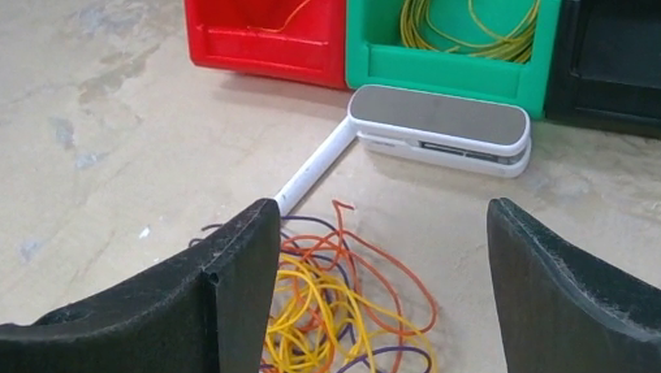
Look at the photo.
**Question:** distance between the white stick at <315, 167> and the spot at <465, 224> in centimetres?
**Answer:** 9.8 cm.

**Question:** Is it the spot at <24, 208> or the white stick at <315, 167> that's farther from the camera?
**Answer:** The spot at <24, 208>.

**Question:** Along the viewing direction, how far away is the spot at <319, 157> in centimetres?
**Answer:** 35.3 cm.

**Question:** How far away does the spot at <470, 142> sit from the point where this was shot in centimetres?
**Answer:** 29.7 cm.

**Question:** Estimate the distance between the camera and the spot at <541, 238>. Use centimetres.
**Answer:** 10.8 cm.

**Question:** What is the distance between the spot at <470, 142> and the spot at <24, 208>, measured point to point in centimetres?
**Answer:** 31.6 cm.

